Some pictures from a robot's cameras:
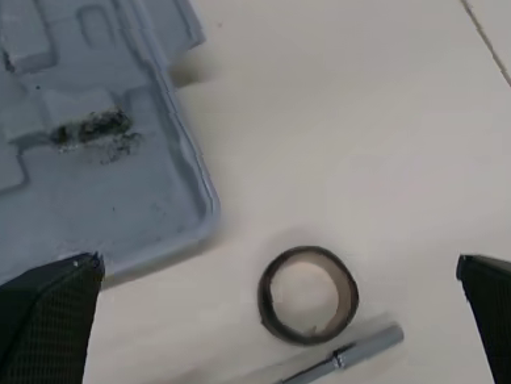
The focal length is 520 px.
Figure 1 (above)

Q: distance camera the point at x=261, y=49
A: 26 cm
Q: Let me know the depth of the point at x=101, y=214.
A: 21 cm
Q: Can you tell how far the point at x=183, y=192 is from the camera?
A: 22 cm
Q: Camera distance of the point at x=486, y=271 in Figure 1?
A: 10 cm
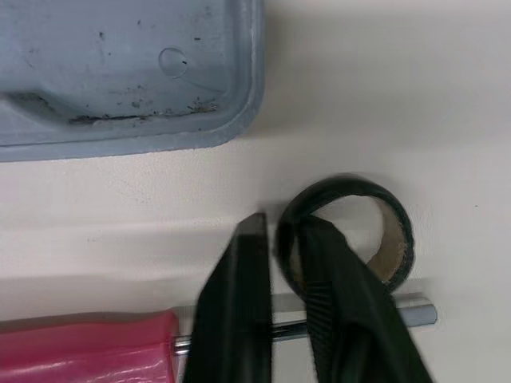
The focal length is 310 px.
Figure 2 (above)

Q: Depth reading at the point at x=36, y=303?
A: 10 cm
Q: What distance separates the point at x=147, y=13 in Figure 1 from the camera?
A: 23 cm
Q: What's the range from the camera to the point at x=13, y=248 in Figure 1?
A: 20 cm
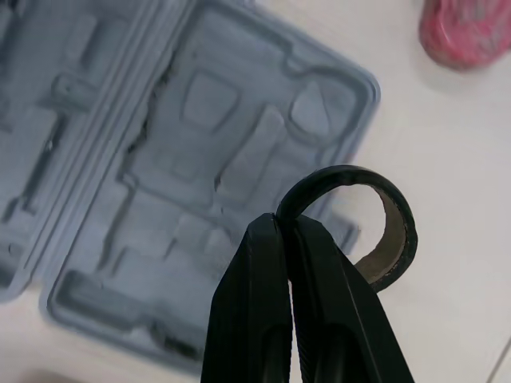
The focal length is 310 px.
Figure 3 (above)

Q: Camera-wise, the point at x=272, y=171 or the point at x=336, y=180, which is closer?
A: The point at x=336, y=180
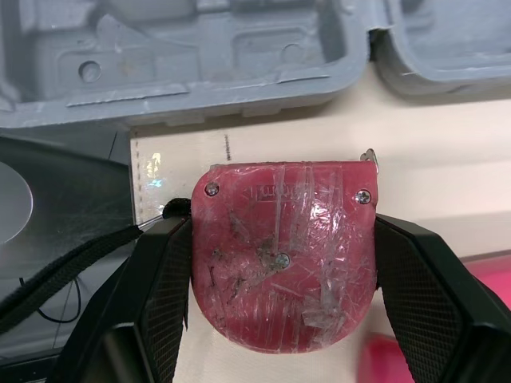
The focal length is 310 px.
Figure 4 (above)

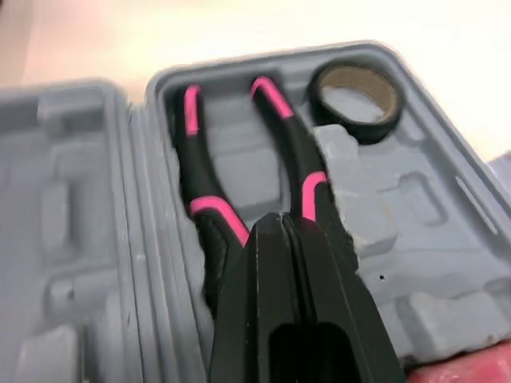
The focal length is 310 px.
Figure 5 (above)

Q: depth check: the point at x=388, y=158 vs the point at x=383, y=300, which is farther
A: The point at x=388, y=158
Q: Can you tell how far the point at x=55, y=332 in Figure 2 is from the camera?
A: 10 cm
